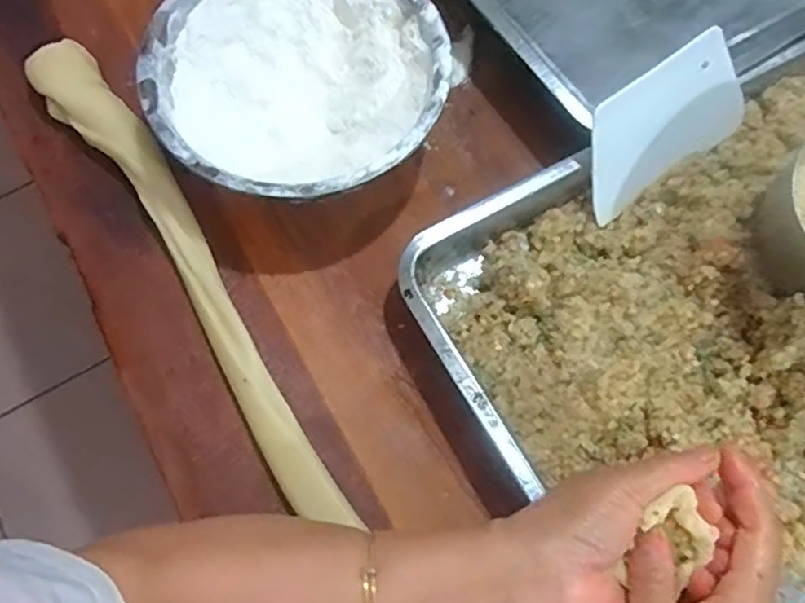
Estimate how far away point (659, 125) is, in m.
0.483
